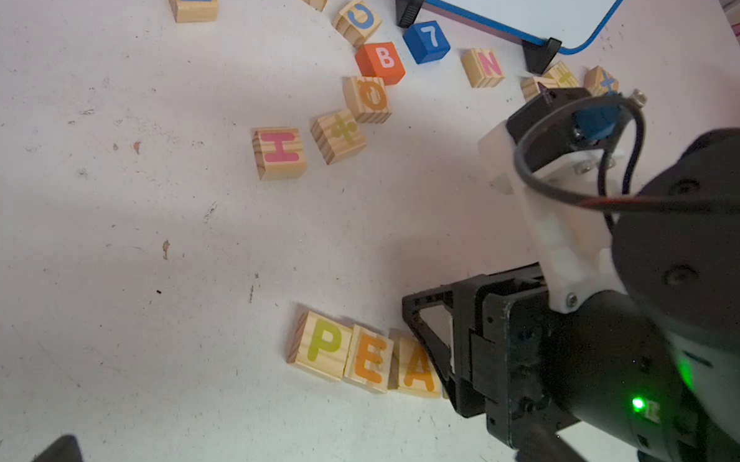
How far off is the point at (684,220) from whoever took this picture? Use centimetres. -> 13.8 cm.
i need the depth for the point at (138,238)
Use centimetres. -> 21.6 cm.
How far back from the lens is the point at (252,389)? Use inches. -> 8.9 in.
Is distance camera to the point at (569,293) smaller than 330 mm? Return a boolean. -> True
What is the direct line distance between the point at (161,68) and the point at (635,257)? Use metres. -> 0.264 m.
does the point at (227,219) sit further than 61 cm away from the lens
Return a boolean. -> False
